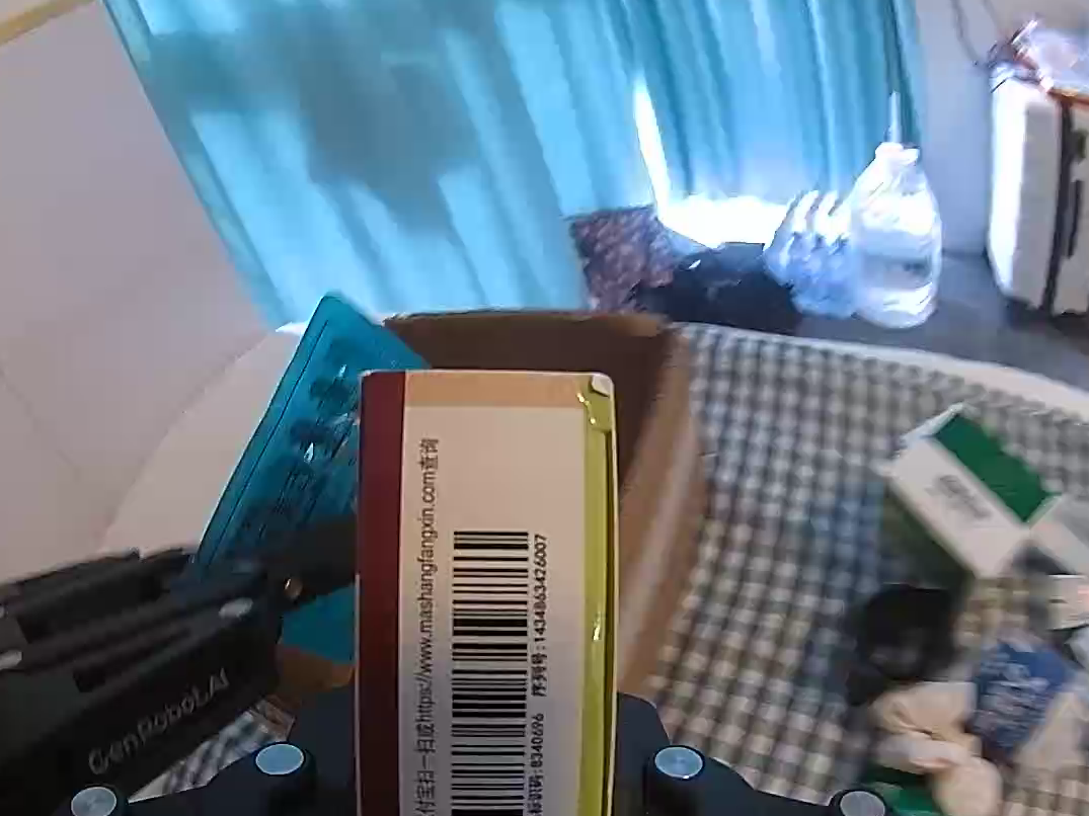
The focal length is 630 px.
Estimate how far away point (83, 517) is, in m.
0.637
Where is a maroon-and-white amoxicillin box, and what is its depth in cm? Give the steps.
Location: (489, 653)
Endpoints: (357, 662), (611, 664)
Size in pixels = sqrt((611 - 357)^2 + (664 - 662)^2) = 254 px
Real size ≈ 3.2 cm
Distance from the camera = focal length * real size / size in pixels = 630 * 3.2 / 254 = 7.9 cm
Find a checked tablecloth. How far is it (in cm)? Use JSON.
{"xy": [834, 430], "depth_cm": 39.9}
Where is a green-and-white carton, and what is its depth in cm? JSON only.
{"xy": [976, 491], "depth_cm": 25.5}
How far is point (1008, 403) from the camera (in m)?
0.336
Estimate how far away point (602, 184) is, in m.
1.709
